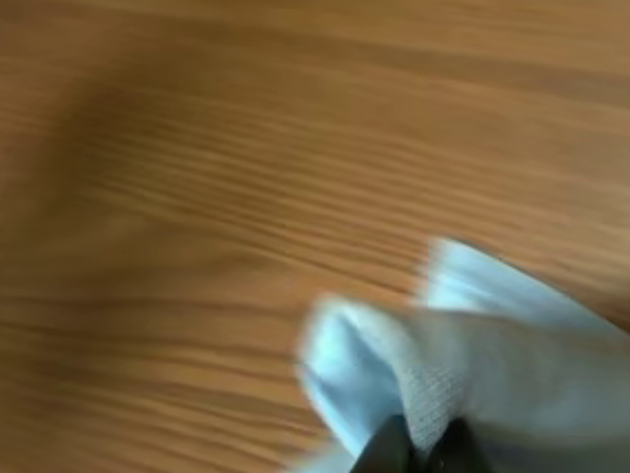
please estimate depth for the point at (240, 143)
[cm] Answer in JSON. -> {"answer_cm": 30.2}
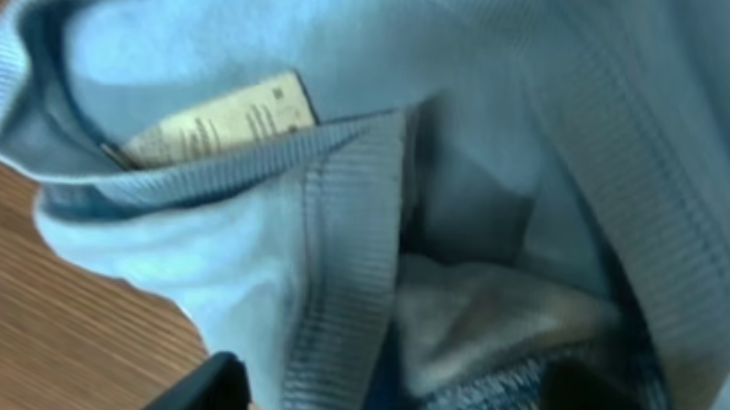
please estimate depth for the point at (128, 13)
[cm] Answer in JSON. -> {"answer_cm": 15.2}
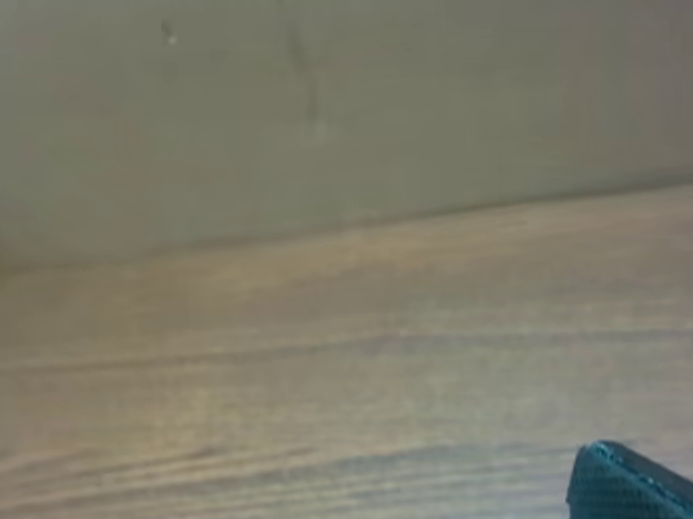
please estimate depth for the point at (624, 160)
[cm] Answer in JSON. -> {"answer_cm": 57.8}
